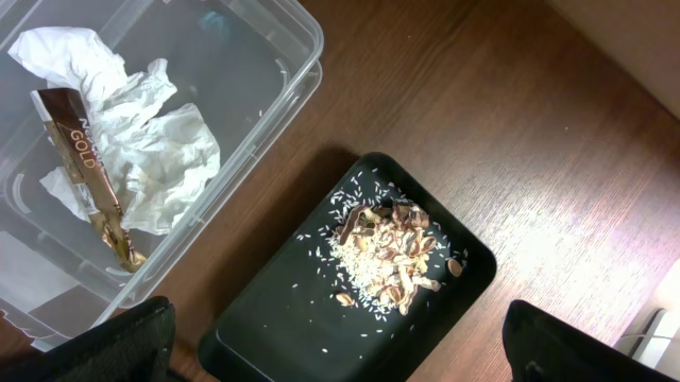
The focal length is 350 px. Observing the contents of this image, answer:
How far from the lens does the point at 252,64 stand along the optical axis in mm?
355

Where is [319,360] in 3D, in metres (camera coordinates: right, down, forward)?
(-0.019, 0.186, 0.375)

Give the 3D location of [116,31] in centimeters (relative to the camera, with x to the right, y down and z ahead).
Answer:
(-22.1, -15.9, 34.2)

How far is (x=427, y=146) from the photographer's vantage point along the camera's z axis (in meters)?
0.380

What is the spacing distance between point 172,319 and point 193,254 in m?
0.282

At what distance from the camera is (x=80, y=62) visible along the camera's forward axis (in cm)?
28.3

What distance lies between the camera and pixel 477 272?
0.372m

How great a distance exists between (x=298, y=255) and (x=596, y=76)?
40.0 cm

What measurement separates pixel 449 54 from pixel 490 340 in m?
0.329

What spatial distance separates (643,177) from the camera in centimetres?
41.0

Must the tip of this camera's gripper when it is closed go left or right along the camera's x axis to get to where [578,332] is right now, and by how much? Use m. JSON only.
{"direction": "right", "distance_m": 0.051}

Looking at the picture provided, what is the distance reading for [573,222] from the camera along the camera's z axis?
0.403m

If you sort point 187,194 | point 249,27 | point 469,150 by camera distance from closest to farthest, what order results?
1. point 187,194
2. point 249,27
3. point 469,150

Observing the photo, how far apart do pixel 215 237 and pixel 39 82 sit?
0.226m

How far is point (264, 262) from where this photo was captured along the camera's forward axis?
0.366 meters

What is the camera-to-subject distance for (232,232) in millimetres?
361

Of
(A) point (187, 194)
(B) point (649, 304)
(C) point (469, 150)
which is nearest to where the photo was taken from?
(A) point (187, 194)

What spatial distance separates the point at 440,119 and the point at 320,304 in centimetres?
24.1

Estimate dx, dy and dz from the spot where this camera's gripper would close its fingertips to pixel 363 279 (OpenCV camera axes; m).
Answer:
(0.029, 0.062, 0.277)

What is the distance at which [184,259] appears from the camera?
0.356 m

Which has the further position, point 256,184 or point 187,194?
point 256,184

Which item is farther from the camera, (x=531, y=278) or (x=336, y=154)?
(x=531, y=278)

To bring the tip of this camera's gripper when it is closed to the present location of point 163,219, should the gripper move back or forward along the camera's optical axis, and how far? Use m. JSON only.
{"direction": "forward", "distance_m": 0.207}

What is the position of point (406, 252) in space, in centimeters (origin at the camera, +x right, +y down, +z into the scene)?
(7.4, 6.6, 36.6)

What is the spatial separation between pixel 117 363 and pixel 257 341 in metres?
0.322

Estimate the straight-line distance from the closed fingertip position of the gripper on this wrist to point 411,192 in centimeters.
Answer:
27.6

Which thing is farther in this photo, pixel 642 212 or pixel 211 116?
pixel 642 212
